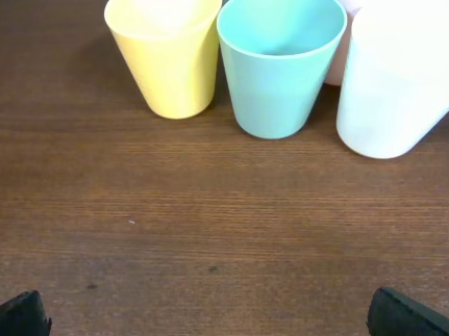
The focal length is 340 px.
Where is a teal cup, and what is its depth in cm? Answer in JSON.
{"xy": [280, 34], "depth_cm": 24.6}
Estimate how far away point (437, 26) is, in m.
0.196
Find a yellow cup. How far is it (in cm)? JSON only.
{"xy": [181, 92], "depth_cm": 25.0}
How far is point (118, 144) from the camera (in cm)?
27.2
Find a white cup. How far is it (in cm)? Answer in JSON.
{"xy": [426, 46], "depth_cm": 19.4}
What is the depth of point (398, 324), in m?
0.082
